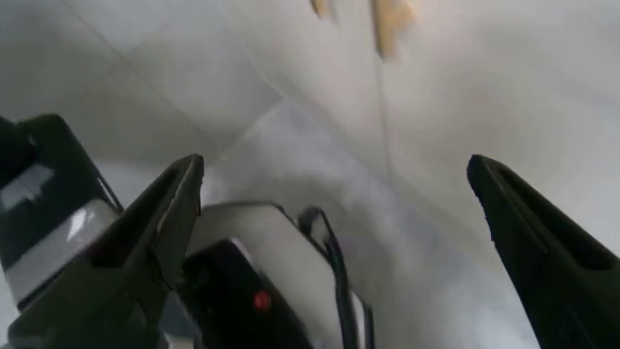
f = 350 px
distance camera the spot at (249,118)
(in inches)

36.8

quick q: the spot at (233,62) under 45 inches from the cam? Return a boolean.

true

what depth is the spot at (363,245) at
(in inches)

30.1

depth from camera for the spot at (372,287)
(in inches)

28.8

